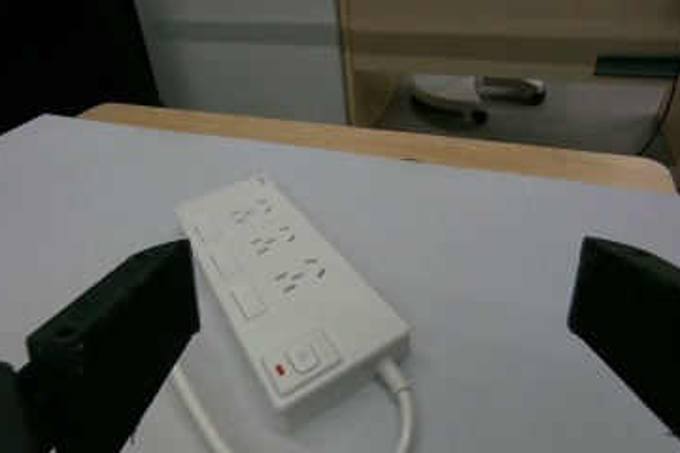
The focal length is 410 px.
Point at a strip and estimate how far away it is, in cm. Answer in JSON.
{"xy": [291, 284], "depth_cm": 26.8}
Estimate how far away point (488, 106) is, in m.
1.889
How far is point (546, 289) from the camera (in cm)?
27.8
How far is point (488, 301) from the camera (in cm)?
27.5
